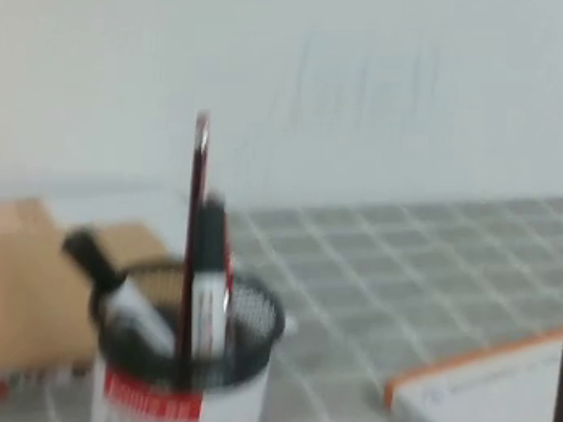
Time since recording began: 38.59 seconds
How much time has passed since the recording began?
38.59 seconds have passed since the recording began.
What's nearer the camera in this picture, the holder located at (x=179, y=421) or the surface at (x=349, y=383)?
the holder located at (x=179, y=421)
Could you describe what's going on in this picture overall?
It's a blurry view of a tabletop with a dark mesh cup holding a few pens or markers in the foreground. Brown cardboard-looking items sit to the left, and a white object with an orange edge is at the lower right. Behind them are a grey surface with a grid of lines and a plain pale wall or board.
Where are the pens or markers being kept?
In the dark mesh cup
